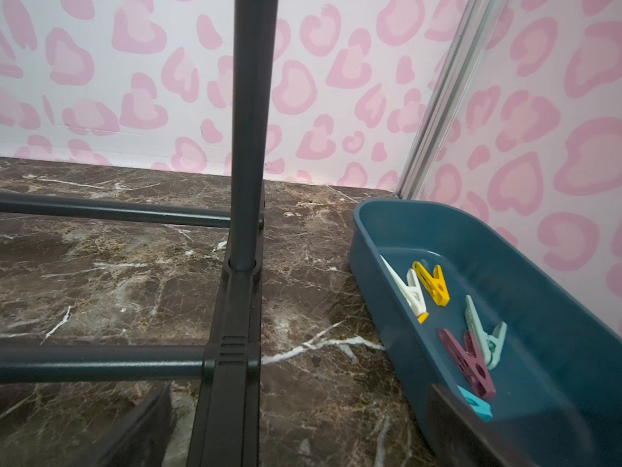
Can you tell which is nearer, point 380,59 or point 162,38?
point 162,38

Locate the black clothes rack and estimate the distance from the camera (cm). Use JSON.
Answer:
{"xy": [235, 364], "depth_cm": 15.8}

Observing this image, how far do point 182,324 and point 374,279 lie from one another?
0.166 m

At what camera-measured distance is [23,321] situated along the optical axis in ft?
0.614

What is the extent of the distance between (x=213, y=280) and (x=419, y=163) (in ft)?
1.369

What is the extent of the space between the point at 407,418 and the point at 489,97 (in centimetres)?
41.0

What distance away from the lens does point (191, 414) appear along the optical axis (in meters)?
0.165

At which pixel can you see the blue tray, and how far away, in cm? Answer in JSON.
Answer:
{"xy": [575, 364], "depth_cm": 22.2}

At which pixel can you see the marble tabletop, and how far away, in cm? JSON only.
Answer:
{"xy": [89, 283], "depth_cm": 22.3}

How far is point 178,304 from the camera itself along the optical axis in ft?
0.741

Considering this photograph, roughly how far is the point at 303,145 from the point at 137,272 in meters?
0.322

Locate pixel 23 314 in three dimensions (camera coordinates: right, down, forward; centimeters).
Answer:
(-22.3, 5.9, 19.1)

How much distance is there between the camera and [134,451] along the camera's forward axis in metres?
0.075

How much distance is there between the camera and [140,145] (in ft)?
1.354

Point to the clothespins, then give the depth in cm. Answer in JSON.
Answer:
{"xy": [468, 364], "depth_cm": 22.4}

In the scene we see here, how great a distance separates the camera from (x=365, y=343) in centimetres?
23.3

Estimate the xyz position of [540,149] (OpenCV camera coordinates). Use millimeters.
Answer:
(272, -93, 324)

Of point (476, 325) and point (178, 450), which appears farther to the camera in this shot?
point (476, 325)

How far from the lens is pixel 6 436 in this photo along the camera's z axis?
13.7cm

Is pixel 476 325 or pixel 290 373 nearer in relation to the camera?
pixel 290 373

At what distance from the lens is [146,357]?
15.4 cm
